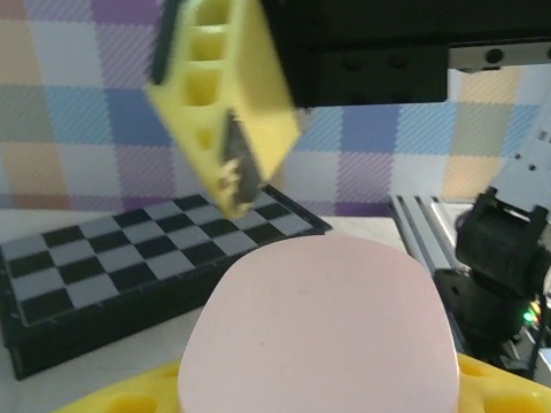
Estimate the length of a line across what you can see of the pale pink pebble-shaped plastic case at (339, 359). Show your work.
Real size: about 3.8 cm
Edge pixels: (181, 359), (456, 359)
Size in the image = 456 - 181 = 275 px
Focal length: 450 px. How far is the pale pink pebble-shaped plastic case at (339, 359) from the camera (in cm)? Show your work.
Depth = focal length * real size / size in the image = 450 * 3.8 / 275 = 6.2 cm
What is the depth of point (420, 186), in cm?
74.9
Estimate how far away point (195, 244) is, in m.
0.519
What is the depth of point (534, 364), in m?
0.423
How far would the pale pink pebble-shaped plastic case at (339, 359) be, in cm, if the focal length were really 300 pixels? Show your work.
Depth = focal length * real size / size in the image = 300 * 3.8 / 275 = 4.1 cm
